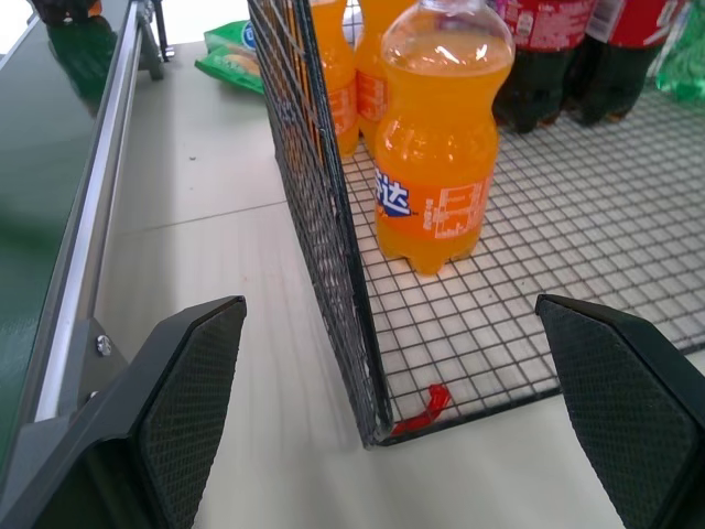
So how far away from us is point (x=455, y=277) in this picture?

25.3 cm.

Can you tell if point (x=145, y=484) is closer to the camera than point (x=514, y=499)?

Yes.

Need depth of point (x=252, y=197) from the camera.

31.2 cm.

